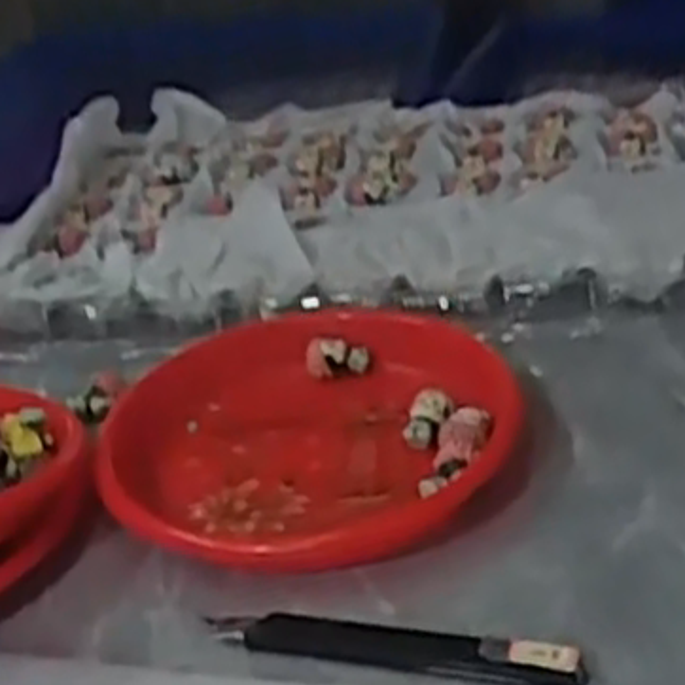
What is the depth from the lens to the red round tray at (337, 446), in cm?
57.2
